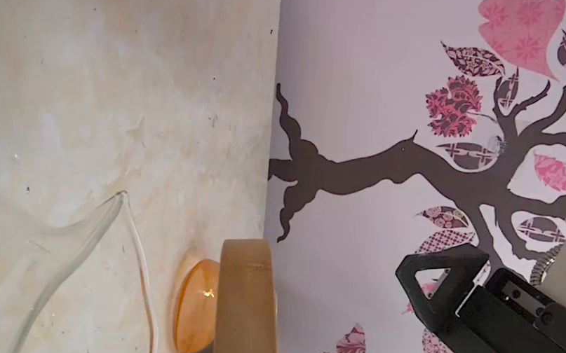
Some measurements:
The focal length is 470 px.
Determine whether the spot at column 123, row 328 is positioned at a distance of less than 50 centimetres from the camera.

Yes

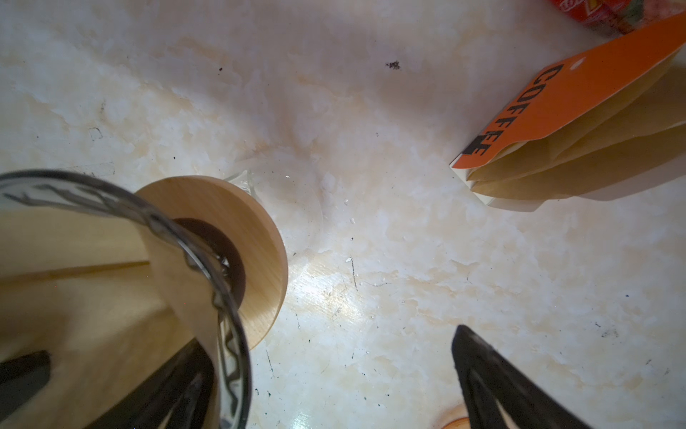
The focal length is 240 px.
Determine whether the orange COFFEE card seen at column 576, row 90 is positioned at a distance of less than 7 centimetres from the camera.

No

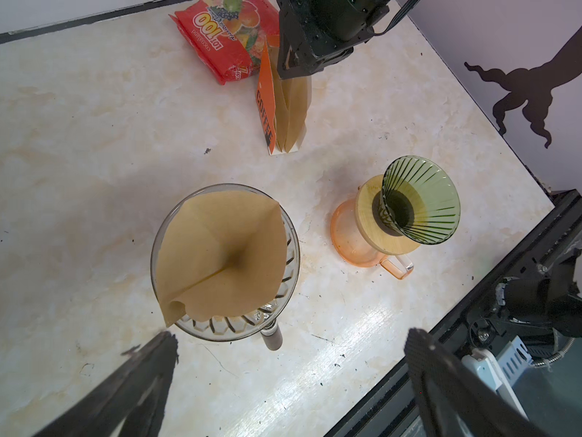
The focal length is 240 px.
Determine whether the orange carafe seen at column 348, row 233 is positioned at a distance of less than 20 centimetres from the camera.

No

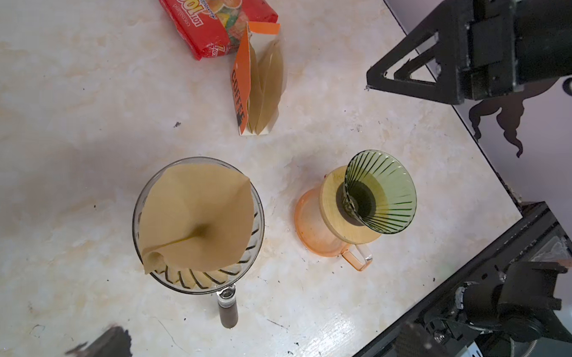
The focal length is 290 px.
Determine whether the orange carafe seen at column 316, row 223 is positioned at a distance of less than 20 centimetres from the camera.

No

